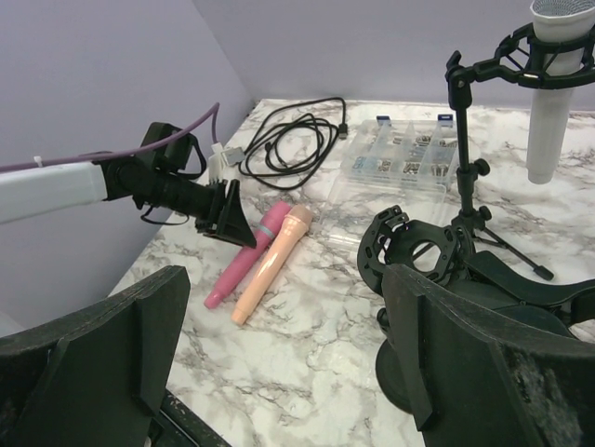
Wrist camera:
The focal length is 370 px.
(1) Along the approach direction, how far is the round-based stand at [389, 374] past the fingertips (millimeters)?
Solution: 73
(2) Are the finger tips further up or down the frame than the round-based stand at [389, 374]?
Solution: up
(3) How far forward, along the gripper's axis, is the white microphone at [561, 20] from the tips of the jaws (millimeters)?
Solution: 216
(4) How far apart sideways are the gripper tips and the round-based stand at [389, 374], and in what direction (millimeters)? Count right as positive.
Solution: 121
